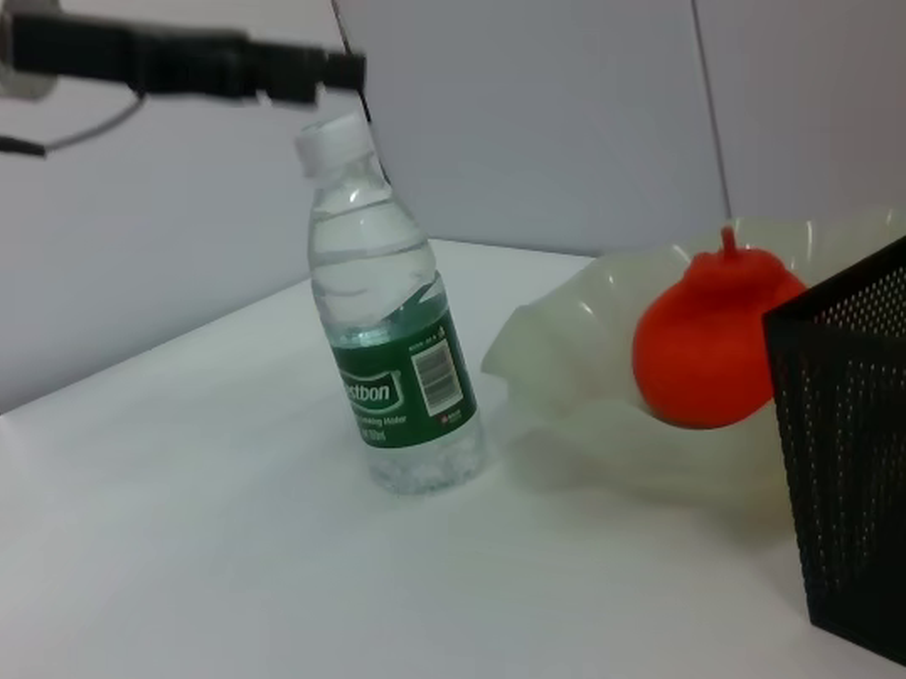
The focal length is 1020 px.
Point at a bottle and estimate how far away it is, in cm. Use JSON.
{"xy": [391, 337], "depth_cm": 46.0}
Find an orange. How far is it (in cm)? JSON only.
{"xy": [713, 347], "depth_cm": 44.8}
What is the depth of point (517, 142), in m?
0.764
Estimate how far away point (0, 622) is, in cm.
51.0
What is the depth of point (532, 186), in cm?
77.2
